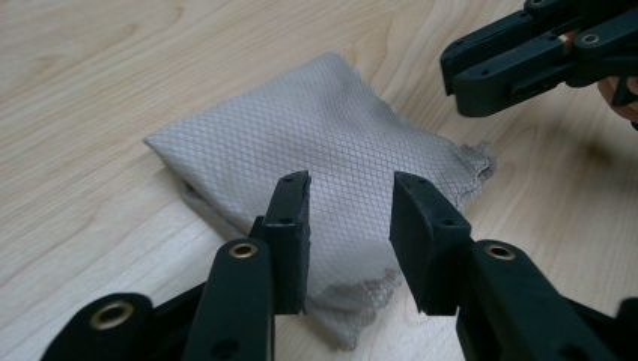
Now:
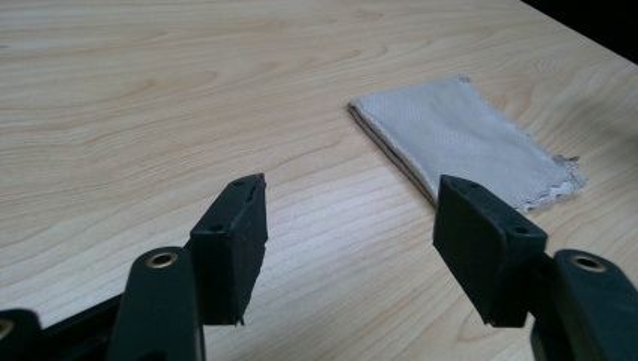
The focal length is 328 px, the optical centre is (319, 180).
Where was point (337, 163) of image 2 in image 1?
[89, 263]
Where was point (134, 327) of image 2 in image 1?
on the gripper
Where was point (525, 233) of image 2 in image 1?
on the gripper
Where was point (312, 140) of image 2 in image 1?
[41, 233]
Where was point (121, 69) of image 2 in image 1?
out of view
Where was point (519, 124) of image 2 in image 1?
[374, 90]
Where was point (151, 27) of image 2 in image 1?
out of view
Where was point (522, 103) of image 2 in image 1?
[377, 54]
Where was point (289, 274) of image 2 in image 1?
out of view
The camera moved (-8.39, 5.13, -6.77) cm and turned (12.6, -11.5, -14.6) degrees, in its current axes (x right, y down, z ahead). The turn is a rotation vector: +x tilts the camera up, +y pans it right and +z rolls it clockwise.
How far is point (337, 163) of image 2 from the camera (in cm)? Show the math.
Same point in image 1: (89, 263)
Lens distortion: small
Without the rotation = (89, 263) rotated by (-12.6, 11.5, 14.6) degrees = (145, 278)
Shift in x = 145 − 337 = -192 px
Pixels from centre = 145 − 319 = -174 px
Depth = (focal length × move right − pixels from centre × move ahead) ÷ shift = (328 × (-8.39) − (-174) × (-6.77)) ÷ (-192) = (-2751.92 − 1177.98) ÷ (-192) = -3929.9 ÷ (-192) = 20.5 cm
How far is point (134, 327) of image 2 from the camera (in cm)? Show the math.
Same point in image 1: it moves with the camera, so can't triangulate
Depth ≈ 5.0 cm
